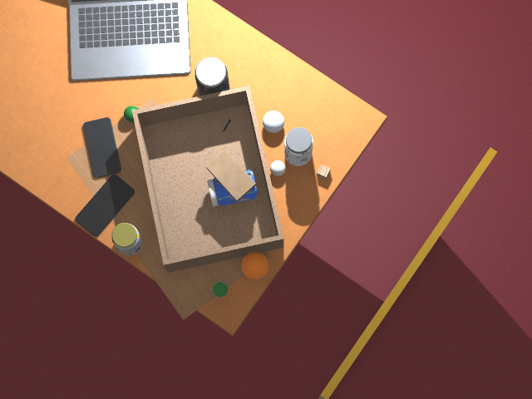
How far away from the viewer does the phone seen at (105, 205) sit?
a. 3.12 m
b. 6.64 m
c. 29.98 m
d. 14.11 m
a
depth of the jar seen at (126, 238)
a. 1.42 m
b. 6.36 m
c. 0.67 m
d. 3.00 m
d
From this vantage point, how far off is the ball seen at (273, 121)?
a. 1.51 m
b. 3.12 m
b
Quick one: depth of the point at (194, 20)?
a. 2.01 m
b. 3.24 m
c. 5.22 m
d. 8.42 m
b
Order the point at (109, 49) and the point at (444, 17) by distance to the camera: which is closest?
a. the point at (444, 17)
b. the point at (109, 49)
b
